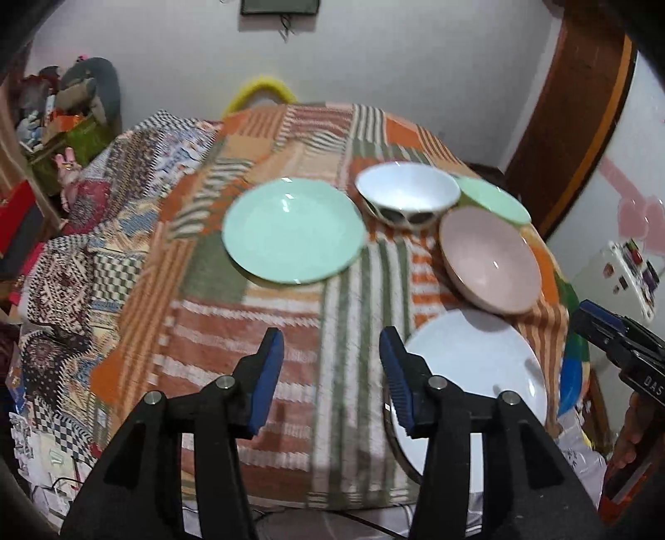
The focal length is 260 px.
distance camera to pixel column 207, row 84 ... 102 centimeters
pixel column 264, row 438 depth from viewpoint ... 19 centimeters
farther from camera (pixel column 248, row 127 vs pixel column 116, row 268) ... Pixel column 248, row 127
pixel column 168, row 229 z distance from camera ... 41 centimeters
